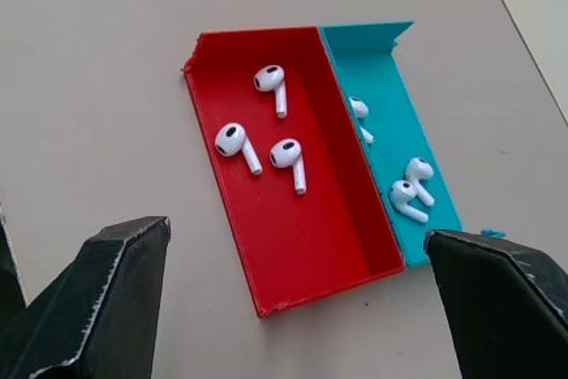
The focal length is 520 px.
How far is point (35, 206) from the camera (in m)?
0.24
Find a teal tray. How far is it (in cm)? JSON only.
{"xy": [360, 48], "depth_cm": 33.8}
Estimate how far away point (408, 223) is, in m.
0.31
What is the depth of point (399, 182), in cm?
30.7
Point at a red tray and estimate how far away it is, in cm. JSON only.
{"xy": [319, 244], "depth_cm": 28.6}
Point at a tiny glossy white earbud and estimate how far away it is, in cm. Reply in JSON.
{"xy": [233, 140], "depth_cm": 27.4}
